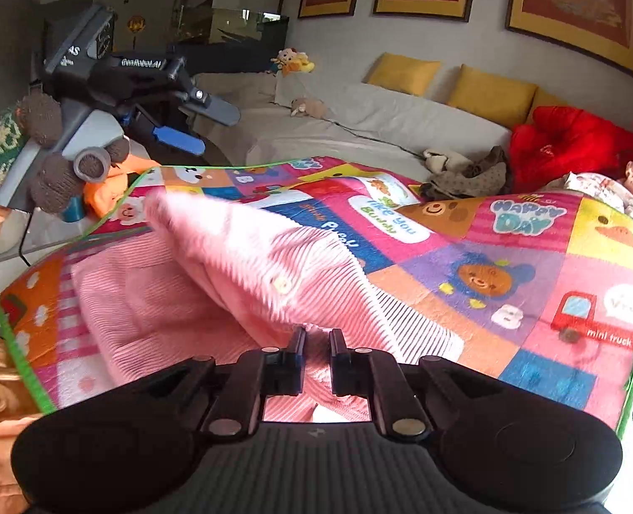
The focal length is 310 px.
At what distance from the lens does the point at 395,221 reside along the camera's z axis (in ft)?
1.613

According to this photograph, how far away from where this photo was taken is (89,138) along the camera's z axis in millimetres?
175

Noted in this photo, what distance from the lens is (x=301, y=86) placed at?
6.294ft

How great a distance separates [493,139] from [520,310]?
993 mm

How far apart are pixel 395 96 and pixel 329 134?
0.404 m

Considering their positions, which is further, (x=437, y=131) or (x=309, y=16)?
(x=309, y=16)

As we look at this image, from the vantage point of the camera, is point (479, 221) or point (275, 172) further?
point (275, 172)

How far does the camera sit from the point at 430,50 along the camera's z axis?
4.375ft

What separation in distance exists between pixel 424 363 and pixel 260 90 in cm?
241.4

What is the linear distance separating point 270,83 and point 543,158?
1.988m

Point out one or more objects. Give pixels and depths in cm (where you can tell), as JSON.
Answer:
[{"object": "colourful patchwork quilt", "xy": [522, 272], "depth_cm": 37.6}, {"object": "pink ribbed garment", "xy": [246, 272]}]

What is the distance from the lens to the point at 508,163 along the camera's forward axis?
92.2 cm

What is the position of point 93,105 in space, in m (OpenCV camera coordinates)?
(-0.169, -0.115, 0.170)

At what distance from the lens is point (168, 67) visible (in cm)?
15.8

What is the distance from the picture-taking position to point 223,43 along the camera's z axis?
2.002 metres

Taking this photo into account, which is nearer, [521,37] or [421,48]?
[521,37]

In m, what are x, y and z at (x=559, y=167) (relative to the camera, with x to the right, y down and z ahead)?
(0.726, -0.272, 0.696)

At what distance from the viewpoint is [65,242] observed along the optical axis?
49.7 cm
